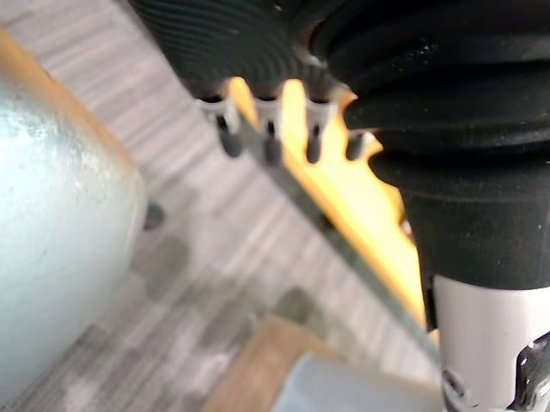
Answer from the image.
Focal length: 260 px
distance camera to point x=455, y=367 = 6.8 cm
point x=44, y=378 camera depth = 39.8 cm
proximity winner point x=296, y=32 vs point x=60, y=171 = Point x=296, y=32
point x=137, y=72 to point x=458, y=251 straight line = 64.9 cm
